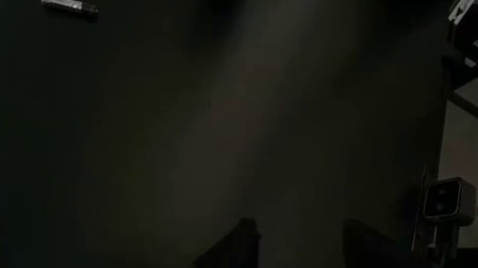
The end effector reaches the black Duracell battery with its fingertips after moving 17.9cm left, 9.3cm up and 24.4cm forward.
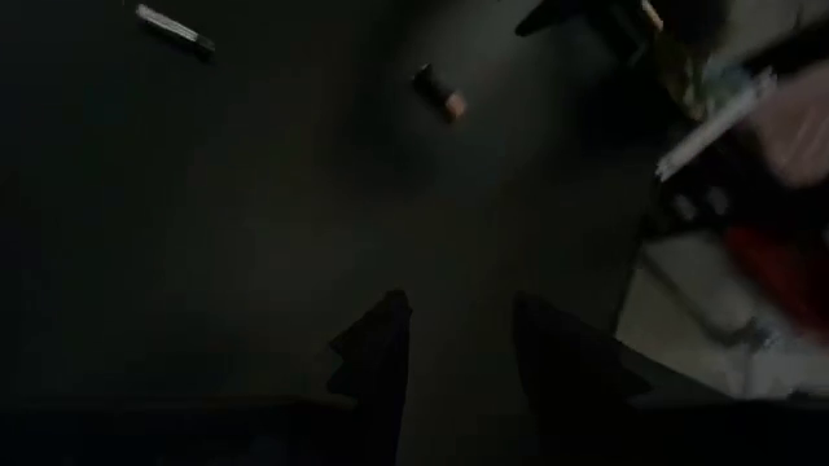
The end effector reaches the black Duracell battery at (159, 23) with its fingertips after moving 17.0cm left, 9.2cm up and 18.9cm forward.
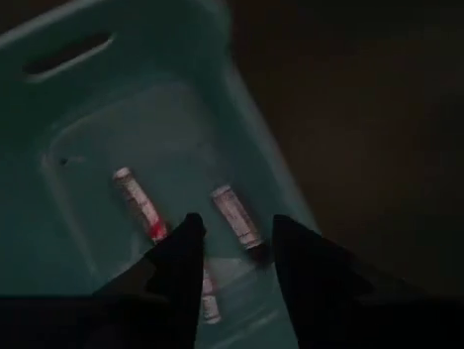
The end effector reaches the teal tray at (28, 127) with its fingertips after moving 8.2cm left, 2.9cm up and 3.0cm forward.
